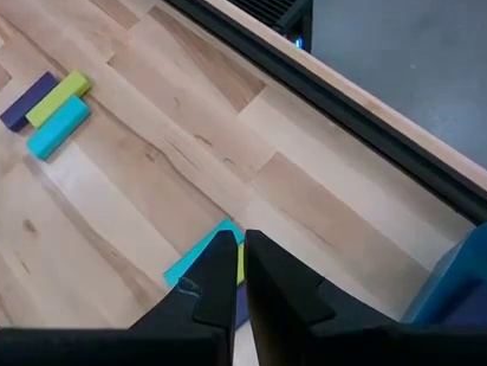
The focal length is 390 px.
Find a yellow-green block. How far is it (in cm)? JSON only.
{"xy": [73, 85], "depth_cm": 41.6}
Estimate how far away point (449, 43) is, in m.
1.221
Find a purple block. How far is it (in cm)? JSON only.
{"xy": [13, 117], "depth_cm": 42.2}
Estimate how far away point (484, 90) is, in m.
1.154
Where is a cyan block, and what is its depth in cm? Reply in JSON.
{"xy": [67, 116], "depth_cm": 40.6}
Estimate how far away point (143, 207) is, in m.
0.372
